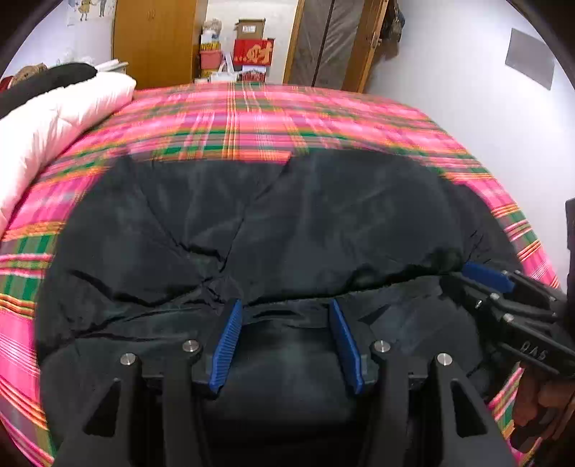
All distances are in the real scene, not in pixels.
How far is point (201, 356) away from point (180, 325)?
0.06m

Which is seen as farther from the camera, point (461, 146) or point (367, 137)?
point (461, 146)

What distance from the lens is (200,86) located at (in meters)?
0.69

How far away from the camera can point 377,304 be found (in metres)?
0.14

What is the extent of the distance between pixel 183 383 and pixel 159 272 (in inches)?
3.96

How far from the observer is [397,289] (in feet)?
0.46

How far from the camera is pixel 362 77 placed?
58.58 inches

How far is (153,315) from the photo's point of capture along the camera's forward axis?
0.12 meters

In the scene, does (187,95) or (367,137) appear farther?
(187,95)

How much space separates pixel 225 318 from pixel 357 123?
666mm

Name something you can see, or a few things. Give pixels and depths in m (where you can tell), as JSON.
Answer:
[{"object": "plaid bedspread", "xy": [252, 122], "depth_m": 0.454}, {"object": "wooden wardrobe", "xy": [155, 40]}, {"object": "black quilted jacket", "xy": [288, 223]}]

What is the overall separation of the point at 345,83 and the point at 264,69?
107.8 cm

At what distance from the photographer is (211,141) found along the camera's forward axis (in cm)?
37.4

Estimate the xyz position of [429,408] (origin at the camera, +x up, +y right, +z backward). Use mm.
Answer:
(-54, 49, -47)

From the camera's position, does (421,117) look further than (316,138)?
Yes

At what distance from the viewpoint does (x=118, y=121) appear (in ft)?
1.47

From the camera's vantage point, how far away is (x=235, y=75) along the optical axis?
1624mm

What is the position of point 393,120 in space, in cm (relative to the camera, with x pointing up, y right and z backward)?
(46.8, 40.3, -64.9)
